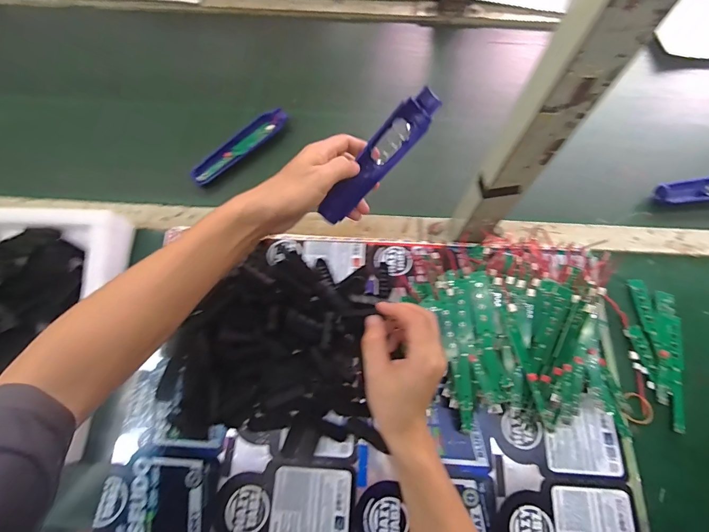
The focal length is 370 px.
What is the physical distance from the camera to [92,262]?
443 millimetres

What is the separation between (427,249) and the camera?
48.2 centimetres

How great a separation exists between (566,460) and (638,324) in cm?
19.9

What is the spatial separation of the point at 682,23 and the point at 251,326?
2.991 ft

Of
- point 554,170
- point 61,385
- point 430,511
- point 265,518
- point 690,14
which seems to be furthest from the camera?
point 690,14

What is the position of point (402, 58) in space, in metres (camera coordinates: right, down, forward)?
(0.093, -0.401, 0.707)

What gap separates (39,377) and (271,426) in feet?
0.723

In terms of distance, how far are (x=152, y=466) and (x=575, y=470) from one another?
17.87 inches

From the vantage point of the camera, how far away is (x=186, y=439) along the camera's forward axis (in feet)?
1.330

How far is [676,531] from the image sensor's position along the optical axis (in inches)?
16.30

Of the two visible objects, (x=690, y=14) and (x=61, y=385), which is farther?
(x=690, y=14)

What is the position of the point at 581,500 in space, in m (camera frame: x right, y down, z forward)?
(0.238, 0.245, 0.384)

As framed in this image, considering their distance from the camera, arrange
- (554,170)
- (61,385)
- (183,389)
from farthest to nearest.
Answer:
1. (554,170)
2. (183,389)
3. (61,385)

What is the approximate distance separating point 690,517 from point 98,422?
2.277 ft

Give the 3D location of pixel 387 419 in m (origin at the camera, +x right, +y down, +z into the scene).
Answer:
(0.031, 0.145, 0.346)

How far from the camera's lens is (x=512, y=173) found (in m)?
0.346

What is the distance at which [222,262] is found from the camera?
34.1cm

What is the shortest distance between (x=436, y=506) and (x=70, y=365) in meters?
0.324

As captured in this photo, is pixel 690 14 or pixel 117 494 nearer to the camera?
pixel 117 494

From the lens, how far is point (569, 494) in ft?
1.261

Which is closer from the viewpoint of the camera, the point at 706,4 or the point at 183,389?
the point at 183,389

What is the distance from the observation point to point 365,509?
380mm

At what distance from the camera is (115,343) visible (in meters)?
0.289
